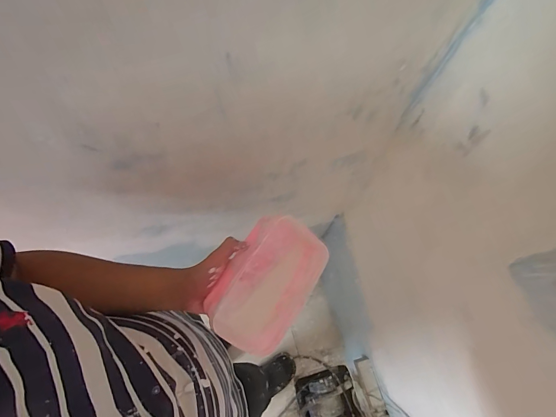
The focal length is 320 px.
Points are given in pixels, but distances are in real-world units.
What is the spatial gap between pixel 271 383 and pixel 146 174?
1.11m

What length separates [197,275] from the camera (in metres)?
0.45

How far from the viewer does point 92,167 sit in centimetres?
43.0

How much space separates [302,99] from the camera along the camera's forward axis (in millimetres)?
423

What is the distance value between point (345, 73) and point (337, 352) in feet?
4.22

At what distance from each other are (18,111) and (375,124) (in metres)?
0.47

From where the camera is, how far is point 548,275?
1.148 feet

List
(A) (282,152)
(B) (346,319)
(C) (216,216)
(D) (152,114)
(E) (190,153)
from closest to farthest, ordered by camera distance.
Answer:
1. (D) (152,114)
2. (E) (190,153)
3. (A) (282,152)
4. (C) (216,216)
5. (B) (346,319)

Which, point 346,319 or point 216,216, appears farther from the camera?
point 346,319

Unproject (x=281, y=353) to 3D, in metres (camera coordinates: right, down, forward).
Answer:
(0.013, 0.623, 1.358)

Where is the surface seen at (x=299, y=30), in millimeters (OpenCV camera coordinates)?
(22, -179, 317)

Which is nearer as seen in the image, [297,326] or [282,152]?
[282,152]

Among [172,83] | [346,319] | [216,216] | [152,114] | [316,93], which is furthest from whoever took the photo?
[346,319]

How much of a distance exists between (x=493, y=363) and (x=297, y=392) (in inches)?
41.30

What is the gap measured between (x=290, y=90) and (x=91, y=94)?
0.22 meters

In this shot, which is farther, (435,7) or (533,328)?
(533,328)

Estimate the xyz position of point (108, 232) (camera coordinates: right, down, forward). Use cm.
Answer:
(-33.6, 4.7, 62.6)

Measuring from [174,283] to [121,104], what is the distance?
0.25 metres

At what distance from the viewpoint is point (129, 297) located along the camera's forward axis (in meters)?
0.44

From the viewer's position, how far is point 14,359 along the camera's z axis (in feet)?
0.69

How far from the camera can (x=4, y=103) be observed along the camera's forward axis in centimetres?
29.2

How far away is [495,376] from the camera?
1.620 feet

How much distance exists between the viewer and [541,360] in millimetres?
389
